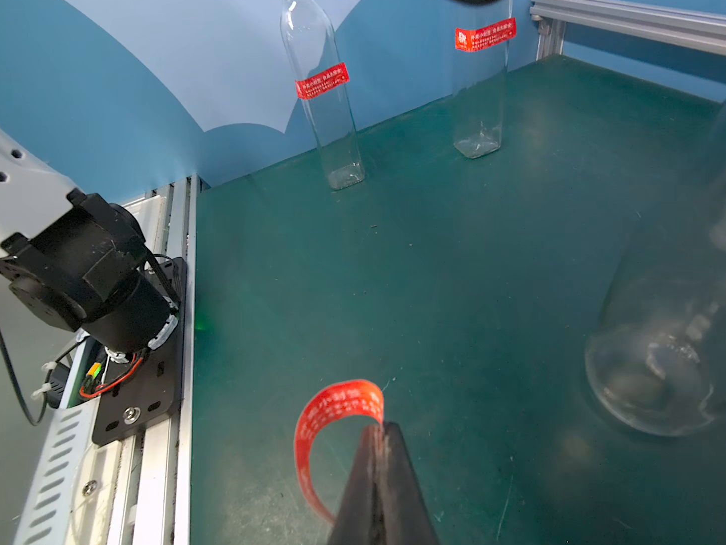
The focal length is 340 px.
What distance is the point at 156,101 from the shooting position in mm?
523

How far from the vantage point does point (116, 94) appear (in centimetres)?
50.4

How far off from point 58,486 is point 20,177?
231 millimetres

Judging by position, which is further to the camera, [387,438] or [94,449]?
[94,449]

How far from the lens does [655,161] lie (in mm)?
395

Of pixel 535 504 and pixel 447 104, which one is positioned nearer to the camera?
pixel 535 504

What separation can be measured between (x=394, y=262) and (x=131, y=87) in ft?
1.551

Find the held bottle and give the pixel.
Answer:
[723, 287]

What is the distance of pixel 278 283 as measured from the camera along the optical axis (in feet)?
1.288

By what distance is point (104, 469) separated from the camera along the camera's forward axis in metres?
0.292

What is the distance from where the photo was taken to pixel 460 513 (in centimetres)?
22.3

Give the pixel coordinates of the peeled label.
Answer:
(334, 407)

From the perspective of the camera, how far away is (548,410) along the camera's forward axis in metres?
0.249

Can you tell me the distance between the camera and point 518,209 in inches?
15.36

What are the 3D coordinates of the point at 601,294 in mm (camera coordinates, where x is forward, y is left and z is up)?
(299, -217, -18)

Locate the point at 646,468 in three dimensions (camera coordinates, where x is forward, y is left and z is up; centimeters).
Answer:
(21.5, -18.3, -11.8)

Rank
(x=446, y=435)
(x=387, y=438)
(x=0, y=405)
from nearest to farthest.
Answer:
(x=387, y=438) → (x=446, y=435) → (x=0, y=405)

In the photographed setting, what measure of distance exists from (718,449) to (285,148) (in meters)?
0.638

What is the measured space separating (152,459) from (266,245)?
0.785 feet
